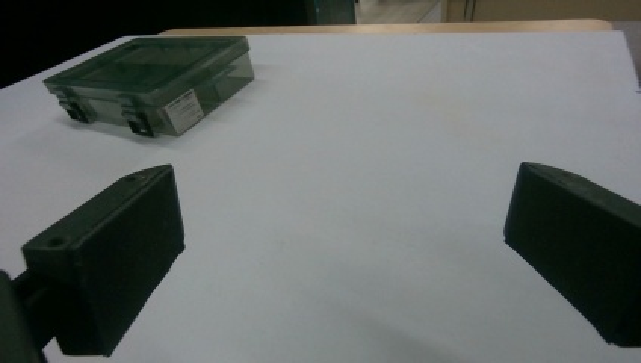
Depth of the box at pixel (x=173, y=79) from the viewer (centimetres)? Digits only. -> 28.9
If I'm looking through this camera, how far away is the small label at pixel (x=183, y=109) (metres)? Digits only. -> 0.303
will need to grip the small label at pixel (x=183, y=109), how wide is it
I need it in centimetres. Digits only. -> 3.1
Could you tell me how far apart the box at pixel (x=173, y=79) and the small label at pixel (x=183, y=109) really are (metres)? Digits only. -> 0.028
